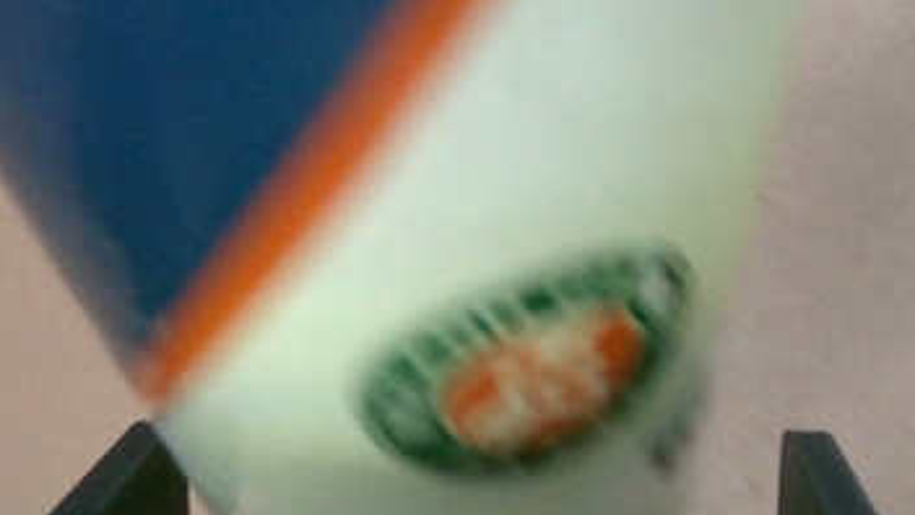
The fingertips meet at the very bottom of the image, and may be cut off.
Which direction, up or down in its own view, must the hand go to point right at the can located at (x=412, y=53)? up
